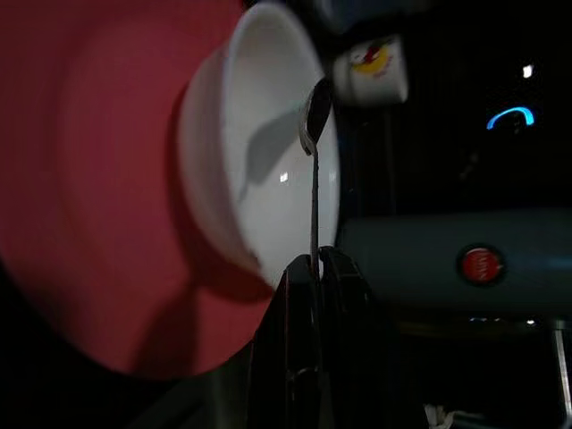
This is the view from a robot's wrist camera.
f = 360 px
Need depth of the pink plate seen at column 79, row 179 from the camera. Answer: About 129 millimetres from the camera.
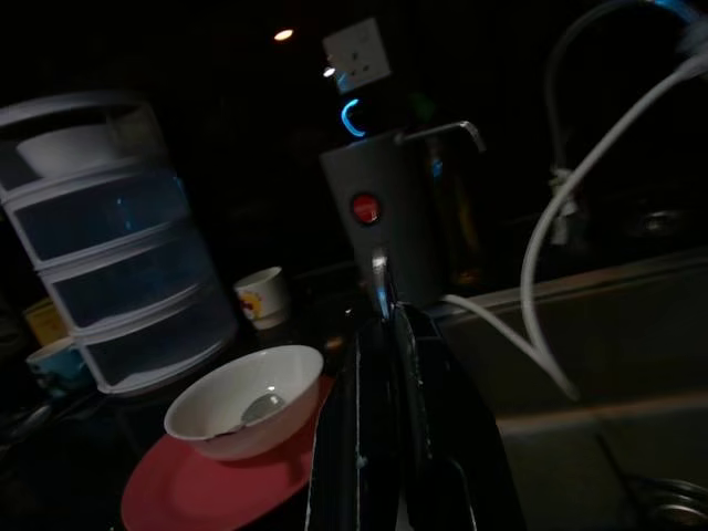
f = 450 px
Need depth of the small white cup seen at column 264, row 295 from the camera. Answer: About 729 millimetres from the camera.
